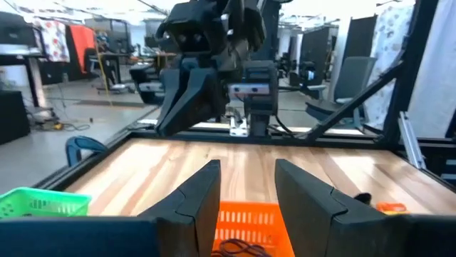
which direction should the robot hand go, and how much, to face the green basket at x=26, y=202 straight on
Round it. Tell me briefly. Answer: Go 28 centimetres to the left and 14 centimetres down.
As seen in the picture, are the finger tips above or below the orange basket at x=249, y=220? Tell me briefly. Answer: In the picture, the finger tips are above the orange basket at x=249, y=220.
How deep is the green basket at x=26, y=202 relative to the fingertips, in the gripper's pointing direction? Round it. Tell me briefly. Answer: Roughly 15 centimetres ahead of the tips.
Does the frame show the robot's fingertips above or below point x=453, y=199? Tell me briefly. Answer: In the frame, the robot's fingertips are above point x=453, y=199.
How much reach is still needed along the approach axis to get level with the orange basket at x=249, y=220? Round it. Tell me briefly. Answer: About 14 centimetres.
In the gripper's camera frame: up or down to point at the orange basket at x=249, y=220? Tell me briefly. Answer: Down.
